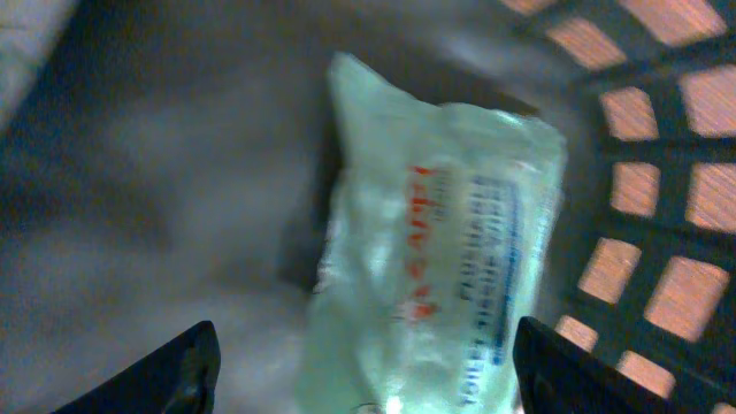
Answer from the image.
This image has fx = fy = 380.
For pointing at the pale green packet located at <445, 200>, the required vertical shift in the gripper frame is up.
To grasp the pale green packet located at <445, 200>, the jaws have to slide right.
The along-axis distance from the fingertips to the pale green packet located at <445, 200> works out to 1.6 centimeters.
